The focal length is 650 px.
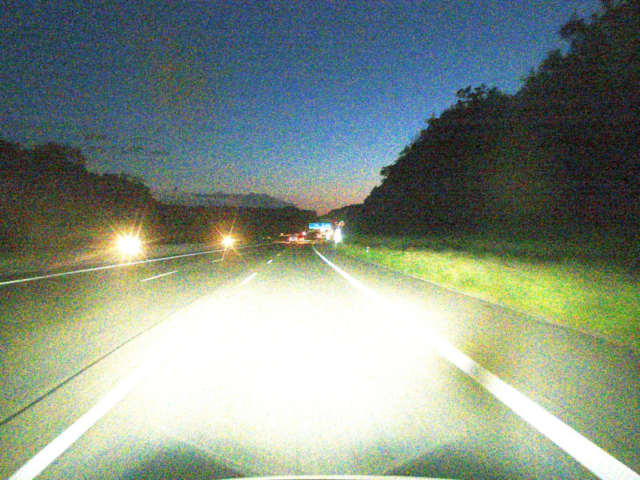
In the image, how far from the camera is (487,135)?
240 ft

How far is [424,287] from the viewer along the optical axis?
70.2ft

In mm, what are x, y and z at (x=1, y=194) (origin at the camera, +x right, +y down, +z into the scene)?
(-35838, -4895, 72152)

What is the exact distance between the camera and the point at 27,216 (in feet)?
257

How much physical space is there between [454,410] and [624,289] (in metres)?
6.63

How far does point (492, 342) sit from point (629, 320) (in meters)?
2.52

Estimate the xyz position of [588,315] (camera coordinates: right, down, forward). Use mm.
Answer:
(4870, 1311, 11796)

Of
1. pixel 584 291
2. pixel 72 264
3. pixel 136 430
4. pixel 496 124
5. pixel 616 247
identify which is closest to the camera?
pixel 136 430

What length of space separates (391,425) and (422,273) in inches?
852

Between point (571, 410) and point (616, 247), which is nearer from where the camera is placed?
point (571, 410)

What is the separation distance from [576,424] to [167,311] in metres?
9.49

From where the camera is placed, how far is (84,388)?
6.55 meters

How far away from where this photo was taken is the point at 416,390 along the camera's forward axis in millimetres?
6733

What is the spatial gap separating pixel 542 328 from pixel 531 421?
639 cm

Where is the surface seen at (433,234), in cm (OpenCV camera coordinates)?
(825, -41, 4696)

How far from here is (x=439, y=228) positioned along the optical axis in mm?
54361

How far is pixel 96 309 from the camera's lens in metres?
13.6

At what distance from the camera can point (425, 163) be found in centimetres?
7650

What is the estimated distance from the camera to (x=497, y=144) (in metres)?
69.7

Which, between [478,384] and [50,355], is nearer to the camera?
[478,384]

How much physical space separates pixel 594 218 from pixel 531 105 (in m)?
39.6

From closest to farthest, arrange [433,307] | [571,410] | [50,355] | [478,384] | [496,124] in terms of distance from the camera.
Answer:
[571,410] → [478,384] → [50,355] → [433,307] → [496,124]
